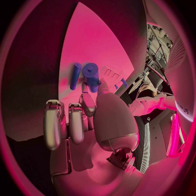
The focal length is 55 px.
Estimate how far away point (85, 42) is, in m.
0.07
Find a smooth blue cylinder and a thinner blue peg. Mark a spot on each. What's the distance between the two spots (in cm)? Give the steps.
Smooth blue cylinder: at (91, 75), depth: about 10.3 cm
Thinner blue peg: at (74, 76), depth: about 9.5 cm
Offset across the image: about 3.1 cm
Depth offset = 10.3 - 9.5 = 0.8 cm
Straight-line distance = sqrt(offset across the image^2 + depth offset^2) = sqrt(3.1^2 + 0.8^2) = 3.2 cm
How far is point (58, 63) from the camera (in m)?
0.08
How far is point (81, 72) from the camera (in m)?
0.12
